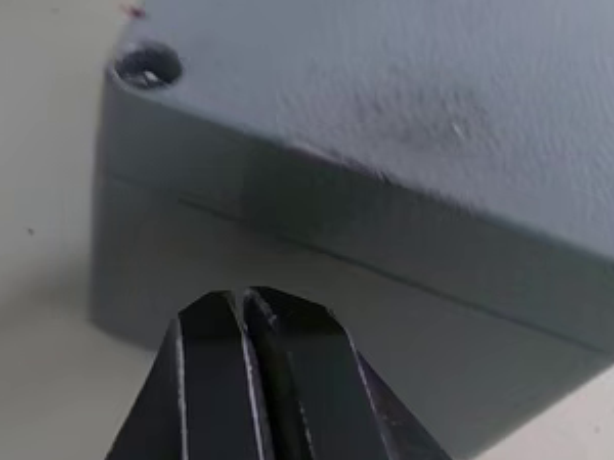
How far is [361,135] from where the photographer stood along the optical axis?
90mm

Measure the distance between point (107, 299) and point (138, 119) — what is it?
4.2 centimetres

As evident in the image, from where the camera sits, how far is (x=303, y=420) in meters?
0.072

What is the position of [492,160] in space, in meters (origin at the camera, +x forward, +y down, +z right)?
(0.094, -0.008, 0.020)

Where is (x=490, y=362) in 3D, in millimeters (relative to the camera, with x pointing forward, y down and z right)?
(109, 18, 24)

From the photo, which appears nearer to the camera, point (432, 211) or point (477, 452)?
point (432, 211)

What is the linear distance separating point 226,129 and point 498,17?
1.72 inches

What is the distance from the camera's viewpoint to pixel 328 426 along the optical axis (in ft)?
0.234

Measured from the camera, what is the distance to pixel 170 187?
9.6 cm

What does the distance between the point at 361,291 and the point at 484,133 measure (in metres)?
0.024

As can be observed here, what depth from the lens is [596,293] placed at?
0.094 metres

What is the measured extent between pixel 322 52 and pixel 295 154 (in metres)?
0.016

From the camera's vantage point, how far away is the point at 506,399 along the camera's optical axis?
0.115 meters

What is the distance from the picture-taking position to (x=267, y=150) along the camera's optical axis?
8.8cm

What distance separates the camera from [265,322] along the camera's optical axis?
3.69 inches

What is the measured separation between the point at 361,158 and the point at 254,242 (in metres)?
0.019

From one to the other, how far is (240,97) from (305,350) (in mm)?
29

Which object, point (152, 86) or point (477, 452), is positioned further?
point (477, 452)

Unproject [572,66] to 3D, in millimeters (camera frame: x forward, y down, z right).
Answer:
(108, -20, 33)

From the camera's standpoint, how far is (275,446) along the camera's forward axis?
73mm
